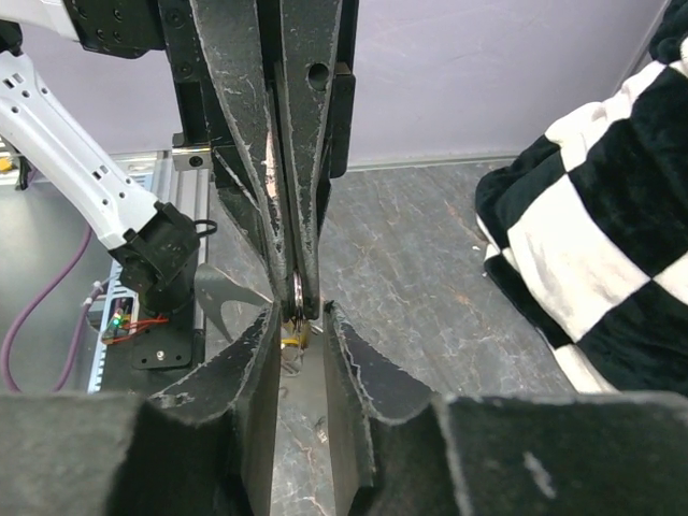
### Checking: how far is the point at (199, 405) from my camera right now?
6.9 centimetres.

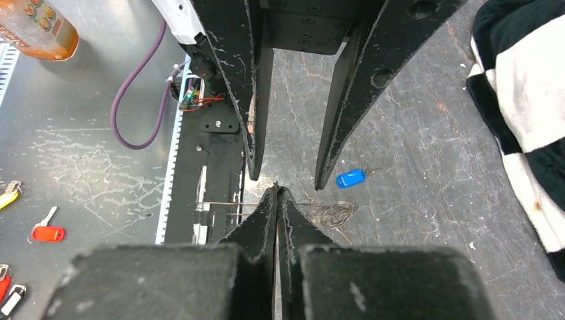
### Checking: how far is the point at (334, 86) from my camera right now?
14.9 centimetres.

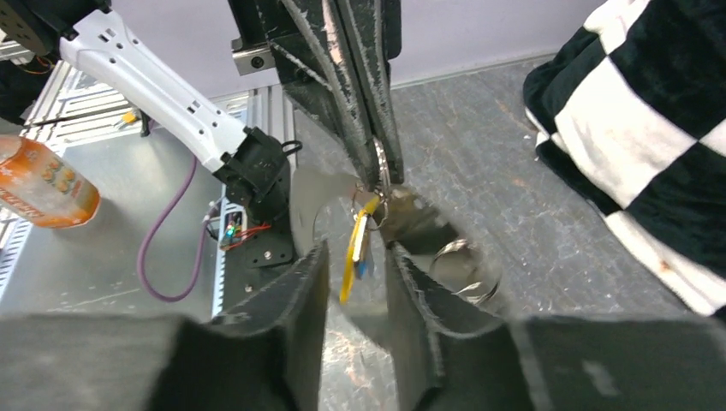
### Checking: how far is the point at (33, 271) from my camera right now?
57.4 centimetres.

